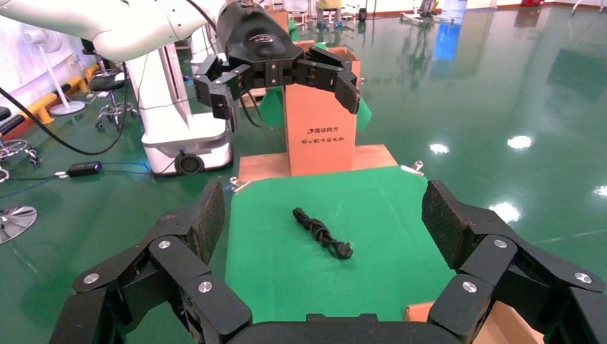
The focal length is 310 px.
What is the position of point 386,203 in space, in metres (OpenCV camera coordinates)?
(0.223, 0.078, 0.858)

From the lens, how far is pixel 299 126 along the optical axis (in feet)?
3.05

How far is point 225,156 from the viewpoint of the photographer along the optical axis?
1.09m

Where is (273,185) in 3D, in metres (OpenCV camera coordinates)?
(-0.095, 0.031, 0.940)

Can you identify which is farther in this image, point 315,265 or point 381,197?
point 381,197

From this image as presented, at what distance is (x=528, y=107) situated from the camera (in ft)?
4.90

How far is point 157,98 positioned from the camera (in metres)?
0.96

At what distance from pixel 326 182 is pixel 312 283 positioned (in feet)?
1.20

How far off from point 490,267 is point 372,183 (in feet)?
2.85

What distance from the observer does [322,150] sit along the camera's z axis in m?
0.98

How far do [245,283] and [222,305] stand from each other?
0.62m

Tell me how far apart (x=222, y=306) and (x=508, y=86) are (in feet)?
6.86

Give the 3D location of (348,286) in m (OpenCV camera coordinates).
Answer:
(0.089, 0.228, 0.642)

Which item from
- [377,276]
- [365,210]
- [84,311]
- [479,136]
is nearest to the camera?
[84,311]

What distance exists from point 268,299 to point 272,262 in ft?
0.30

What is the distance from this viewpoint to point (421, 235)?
753 millimetres

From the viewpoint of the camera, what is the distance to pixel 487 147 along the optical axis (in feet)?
3.88

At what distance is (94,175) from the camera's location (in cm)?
107.0

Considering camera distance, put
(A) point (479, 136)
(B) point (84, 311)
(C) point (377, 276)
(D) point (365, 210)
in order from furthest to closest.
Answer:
(A) point (479, 136)
(D) point (365, 210)
(C) point (377, 276)
(B) point (84, 311)

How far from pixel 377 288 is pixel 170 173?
782 millimetres

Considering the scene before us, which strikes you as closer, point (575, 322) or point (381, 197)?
point (575, 322)

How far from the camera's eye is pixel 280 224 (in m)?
0.80

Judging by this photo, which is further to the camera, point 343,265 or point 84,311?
point 343,265
